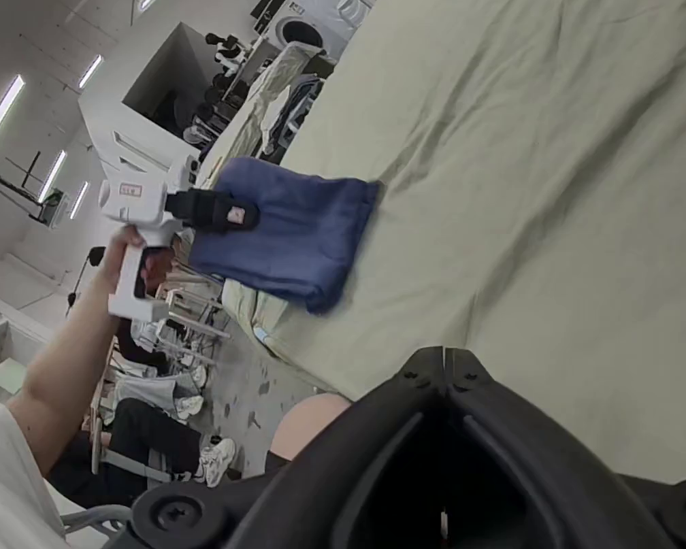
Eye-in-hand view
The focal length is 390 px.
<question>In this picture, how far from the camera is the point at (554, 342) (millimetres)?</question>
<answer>209 millimetres</answer>
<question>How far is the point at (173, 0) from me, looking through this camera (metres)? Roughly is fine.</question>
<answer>5.82 metres</answer>
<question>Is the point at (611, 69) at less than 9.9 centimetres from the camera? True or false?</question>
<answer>False</answer>
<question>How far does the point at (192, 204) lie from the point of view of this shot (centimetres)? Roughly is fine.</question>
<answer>48 centimetres</answer>
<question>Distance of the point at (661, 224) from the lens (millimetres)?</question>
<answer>165 millimetres</answer>
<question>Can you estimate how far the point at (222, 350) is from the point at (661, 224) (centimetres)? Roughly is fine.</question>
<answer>275 centimetres</answer>
